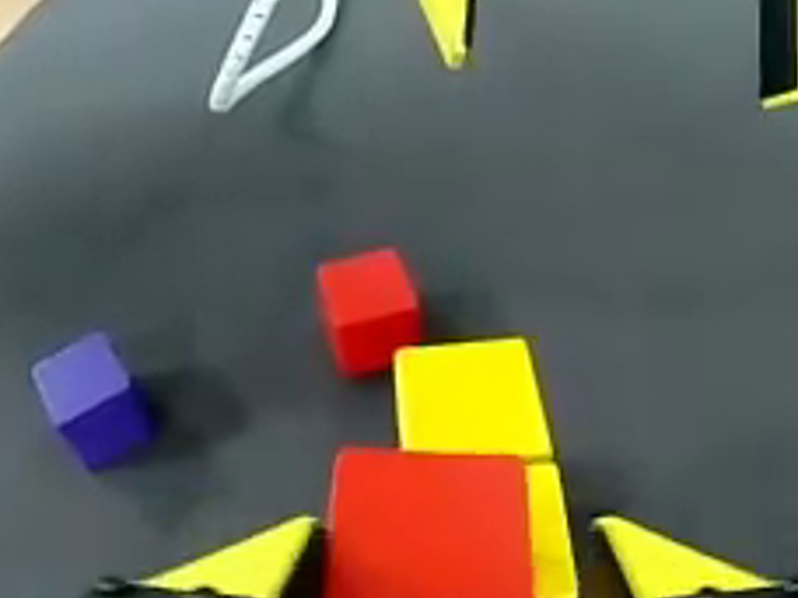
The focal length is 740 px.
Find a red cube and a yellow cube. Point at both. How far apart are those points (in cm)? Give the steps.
Red cube: at (372, 312), depth ≈ 24.8 cm
Yellow cube: at (467, 393), depth ≈ 15.6 cm
Gap in the image plane ≈ 3.6 cm
Depth gap = 24.8 - 15.6 = 9.2 cm
Total distance = sqrt(gap in the image plane^2 + depth gap^2) = sqrt(3.6^2 + 9.2^2) = 9.9 cm
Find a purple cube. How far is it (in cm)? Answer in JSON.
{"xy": [92, 400], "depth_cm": 21.4}
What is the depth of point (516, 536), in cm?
9.4
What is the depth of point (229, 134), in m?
0.362
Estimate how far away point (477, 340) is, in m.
0.279
